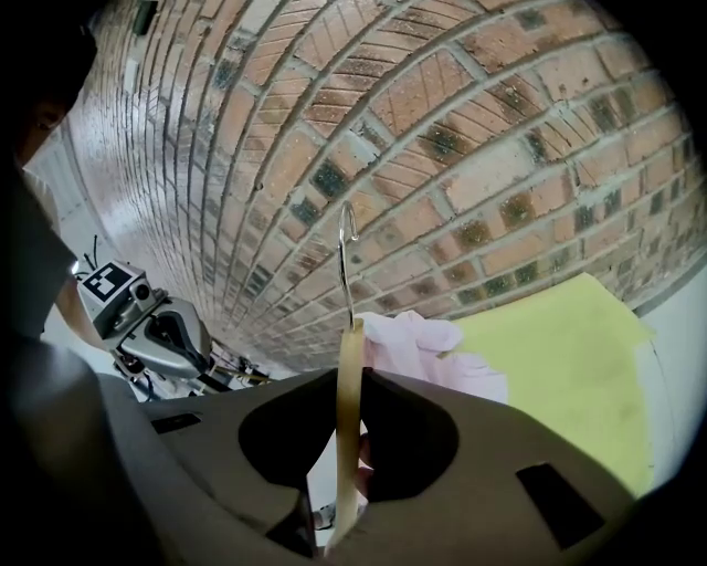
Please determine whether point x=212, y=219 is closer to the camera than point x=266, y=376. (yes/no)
yes
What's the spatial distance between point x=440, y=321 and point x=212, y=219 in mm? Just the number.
577
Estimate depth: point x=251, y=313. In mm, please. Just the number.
683
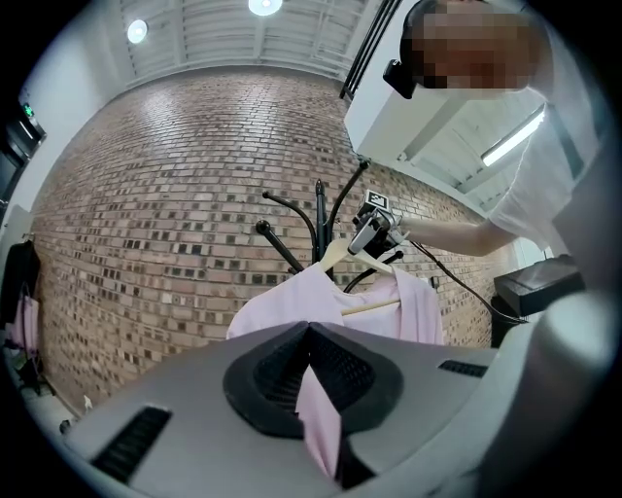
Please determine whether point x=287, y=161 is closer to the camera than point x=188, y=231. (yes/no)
no
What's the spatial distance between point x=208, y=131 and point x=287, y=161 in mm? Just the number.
760
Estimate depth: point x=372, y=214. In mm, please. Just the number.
341
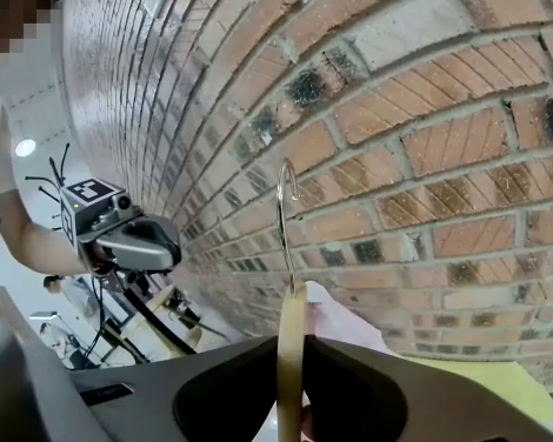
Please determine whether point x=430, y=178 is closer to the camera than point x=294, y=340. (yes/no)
no
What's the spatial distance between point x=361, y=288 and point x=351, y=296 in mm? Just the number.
43
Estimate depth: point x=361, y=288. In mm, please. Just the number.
301
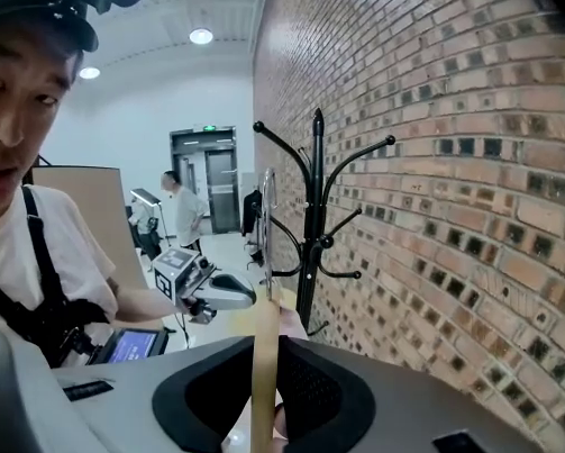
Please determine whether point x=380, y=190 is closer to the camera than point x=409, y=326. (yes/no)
no
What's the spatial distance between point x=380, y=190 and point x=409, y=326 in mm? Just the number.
549
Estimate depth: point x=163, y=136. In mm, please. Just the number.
4149
